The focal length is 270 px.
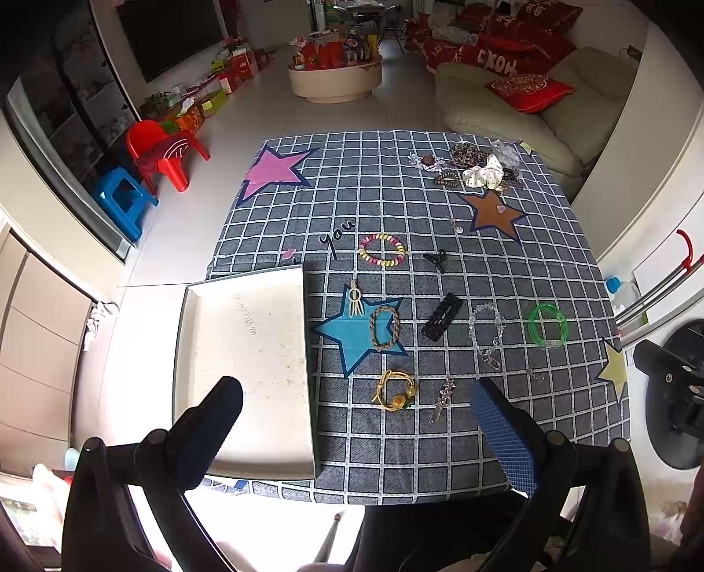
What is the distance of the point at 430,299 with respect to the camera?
38.4cm

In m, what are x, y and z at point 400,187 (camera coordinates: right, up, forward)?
(0.087, 0.220, 0.490)

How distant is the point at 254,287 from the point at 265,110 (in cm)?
224.4

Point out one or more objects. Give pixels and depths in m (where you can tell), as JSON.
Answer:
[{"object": "grey checked cloth", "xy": [395, 211], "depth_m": 0.461}, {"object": "green bangle", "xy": [531, 325]}, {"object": "braided bracelet", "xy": [373, 327]}, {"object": "white tray", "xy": [245, 342], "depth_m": 0.368}, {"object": "clear bead bracelet", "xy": [472, 327]}, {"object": "colourful bead bracelet", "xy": [368, 256]}]

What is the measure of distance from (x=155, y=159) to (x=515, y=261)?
1.893 meters

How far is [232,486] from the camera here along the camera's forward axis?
0.926 ft

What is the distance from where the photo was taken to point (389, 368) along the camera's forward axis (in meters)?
0.346

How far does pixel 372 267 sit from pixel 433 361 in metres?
0.168

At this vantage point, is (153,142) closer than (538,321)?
No

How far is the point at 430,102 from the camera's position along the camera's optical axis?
5.652ft

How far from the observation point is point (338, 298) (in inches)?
15.55

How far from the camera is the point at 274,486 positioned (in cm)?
28.1

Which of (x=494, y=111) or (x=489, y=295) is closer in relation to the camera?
(x=489, y=295)

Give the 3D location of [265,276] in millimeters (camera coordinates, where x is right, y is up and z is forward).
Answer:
(-136, 38, 394)

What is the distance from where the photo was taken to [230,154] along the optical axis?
5.082ft

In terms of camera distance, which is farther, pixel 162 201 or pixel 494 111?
pixel 162 201

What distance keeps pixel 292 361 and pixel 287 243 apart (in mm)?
204

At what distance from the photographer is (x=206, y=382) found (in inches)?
13.54
